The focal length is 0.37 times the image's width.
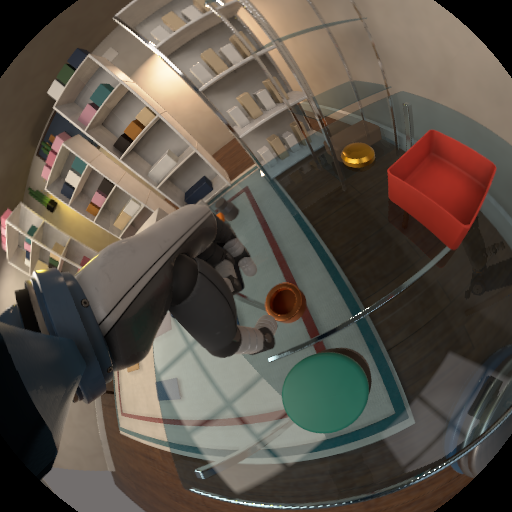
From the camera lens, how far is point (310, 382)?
11.6 centimetres

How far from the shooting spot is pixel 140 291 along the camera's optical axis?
0.232 ft

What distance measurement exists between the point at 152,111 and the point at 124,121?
435mm

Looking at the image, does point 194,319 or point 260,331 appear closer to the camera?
point 194,319

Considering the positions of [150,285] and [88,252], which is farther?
[88,252]

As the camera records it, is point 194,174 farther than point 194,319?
Yes

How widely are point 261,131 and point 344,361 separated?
1.873 metres

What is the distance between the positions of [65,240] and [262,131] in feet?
10.884

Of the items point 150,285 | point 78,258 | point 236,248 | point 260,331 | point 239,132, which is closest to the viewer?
point 150,285

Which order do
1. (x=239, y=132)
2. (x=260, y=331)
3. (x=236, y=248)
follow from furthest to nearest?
(x=239, y=132), (x=236, y=248), (x=260, y=331)

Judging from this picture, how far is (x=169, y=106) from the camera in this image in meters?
2.006

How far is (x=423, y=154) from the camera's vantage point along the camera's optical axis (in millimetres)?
189

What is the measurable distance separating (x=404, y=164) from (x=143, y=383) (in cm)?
226.4

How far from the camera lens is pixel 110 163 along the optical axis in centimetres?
160.8

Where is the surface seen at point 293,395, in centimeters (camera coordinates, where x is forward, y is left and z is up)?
(11.7, -2.9, -10.9)

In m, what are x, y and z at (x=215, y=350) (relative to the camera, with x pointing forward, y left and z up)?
(0.123, 0.029, -0.069)

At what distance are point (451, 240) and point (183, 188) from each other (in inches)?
95.83

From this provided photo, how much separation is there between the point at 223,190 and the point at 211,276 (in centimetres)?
199.2

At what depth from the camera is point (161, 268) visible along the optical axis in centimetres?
8.5

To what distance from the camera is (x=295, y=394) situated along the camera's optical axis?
11.7cm

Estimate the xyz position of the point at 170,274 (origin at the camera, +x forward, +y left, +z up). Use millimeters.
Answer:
(89, 44, -9)

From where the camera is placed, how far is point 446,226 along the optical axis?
13.3 centimetres

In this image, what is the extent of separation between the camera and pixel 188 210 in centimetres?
13.6
